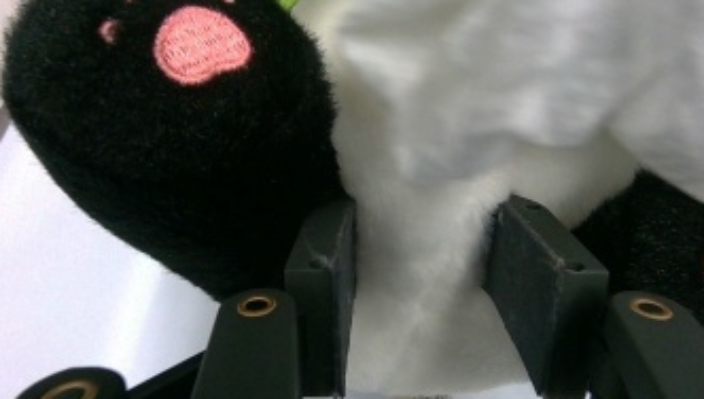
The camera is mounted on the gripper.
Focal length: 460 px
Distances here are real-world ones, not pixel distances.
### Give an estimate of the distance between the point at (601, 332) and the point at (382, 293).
It comes to 5.1 cm.

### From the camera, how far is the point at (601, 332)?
6.7 cm, roughly.

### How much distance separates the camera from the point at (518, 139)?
I'd estimate 9.1 cm.

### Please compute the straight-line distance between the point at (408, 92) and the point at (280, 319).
I get 5.0 cm.

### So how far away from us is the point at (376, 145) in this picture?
The point at (376, 145) sits about 9.5 cm away.

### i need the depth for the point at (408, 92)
Roughly 9.0 cm from the viewpoint.

